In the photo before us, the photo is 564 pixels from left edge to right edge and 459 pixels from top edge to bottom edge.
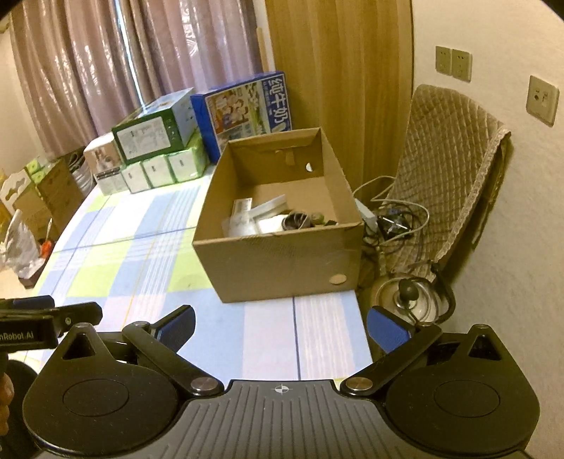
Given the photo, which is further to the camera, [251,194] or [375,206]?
[375,206]

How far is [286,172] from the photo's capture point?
611mm

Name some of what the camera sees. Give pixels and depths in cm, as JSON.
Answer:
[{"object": "kettle", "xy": [409, 300], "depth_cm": 48.6}, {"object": "quilted chair", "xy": [454, 169], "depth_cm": 59.6}]

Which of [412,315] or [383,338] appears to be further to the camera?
[412,315]

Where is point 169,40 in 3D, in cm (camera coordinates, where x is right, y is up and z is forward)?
(-68.1, 123.4, 113.4)

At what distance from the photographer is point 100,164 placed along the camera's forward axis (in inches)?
26.48

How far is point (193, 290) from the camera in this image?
0.43m

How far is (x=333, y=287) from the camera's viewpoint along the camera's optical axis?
1.258 feet

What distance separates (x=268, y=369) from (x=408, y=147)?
851 millimetres

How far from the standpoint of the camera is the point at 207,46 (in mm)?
1210

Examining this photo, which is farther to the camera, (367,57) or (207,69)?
(207,69)

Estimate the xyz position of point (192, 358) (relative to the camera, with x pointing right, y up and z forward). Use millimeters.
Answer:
(-128, -164, 342)

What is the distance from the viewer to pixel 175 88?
4.458ft

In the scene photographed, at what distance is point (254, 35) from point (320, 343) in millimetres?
1612

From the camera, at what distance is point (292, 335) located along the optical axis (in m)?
0.35

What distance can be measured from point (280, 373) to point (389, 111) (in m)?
0.94

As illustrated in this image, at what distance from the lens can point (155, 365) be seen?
6.2 cm

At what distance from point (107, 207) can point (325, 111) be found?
0.80 meters
